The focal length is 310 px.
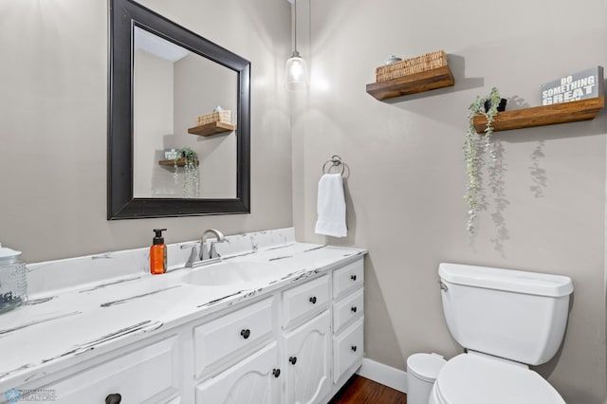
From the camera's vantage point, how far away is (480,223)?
1.51 m

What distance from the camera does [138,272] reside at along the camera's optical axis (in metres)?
1.29

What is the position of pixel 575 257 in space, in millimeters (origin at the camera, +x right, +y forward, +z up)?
(1160, 1304, -237)

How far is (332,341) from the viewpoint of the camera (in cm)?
154

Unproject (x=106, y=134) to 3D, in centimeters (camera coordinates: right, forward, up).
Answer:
(-79, 122, 27)

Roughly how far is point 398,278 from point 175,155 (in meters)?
1.37

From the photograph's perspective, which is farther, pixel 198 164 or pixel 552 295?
pixel 198 164

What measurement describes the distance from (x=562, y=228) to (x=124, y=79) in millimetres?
1979

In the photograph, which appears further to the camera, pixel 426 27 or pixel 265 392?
pixel 426 27

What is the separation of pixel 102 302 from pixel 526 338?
5.13 ft

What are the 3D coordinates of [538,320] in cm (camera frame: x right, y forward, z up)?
(92, 120, -47)

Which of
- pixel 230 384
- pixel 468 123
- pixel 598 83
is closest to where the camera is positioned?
pixel 230 384

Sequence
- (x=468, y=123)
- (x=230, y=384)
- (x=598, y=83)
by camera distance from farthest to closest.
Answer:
1. (x=468, y=123)
2. (x=598, y=83)
3. (x=230, y=384)

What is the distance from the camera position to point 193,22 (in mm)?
1561

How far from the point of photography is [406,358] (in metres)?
1.73

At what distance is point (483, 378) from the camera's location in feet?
3.60

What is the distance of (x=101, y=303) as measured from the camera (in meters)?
0.95

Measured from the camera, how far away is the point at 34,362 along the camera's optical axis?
1.95 ft

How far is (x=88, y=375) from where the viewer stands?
0.68m

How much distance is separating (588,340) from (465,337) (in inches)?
19.0

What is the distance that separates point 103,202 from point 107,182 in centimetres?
8

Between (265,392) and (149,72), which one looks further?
(149,72)

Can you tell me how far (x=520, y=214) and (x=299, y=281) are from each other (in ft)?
3.51
